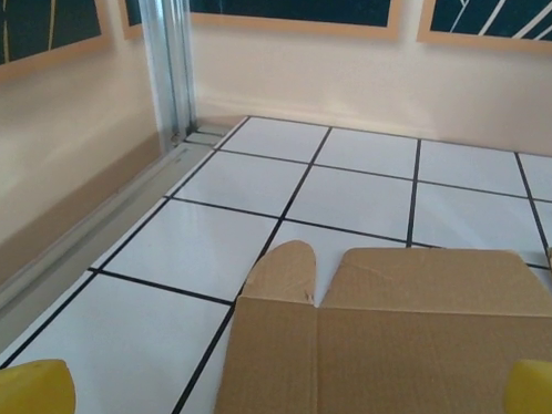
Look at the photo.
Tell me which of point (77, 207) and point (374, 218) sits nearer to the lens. Point (374, 218)
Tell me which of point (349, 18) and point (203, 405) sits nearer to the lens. Point (203, 405)
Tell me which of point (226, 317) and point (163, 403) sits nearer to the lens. Point (163, 403)
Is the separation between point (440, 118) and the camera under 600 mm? Yes
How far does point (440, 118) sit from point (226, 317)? 334 mm
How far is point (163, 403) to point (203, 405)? 20 mm
